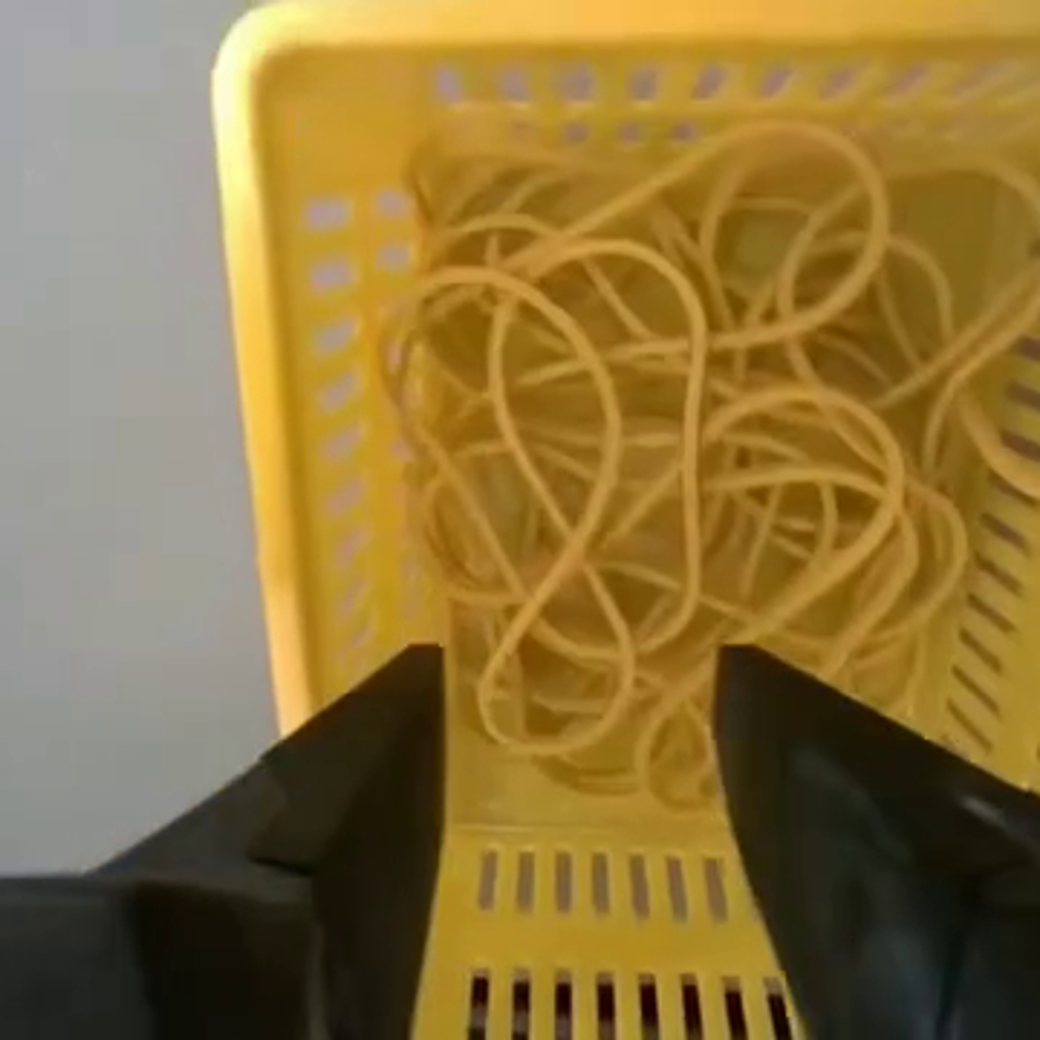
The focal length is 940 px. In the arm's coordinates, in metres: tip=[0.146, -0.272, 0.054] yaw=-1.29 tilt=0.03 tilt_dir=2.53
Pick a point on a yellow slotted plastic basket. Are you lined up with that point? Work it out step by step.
Yellow slotted plastic basket: pixel (319, 434)
Going straight down, the gripper lands at: (563, 544)
Error right in the picture ≈ -0.031 m
Error up in the picture ≈ 0.028 m
Picture right, in the arm's axes = (cos(yaw), sin(yaw)) = (cos(-1.29), sin(-1.29)) = (0.277, -0.961)
Picture up, in the arm's axes = (-sin(yaw), cos(yaw)) = (0.961, 0.277)
Move = error right × picture right + error up × picture up = -0.031 × (0.277, -0.961) + 0.028 × (0.961, 0.277) = (0.018, 0.038) m
Target = tip + move = (0.146, -0.272) + (0.018, 0.038) = (0.164, -0.234) m
Length of the move = √(0.018² + 0.038²) = 0.042 m
Lined up (within 0.02 m)? 0.042 ≥ 0.02, so no
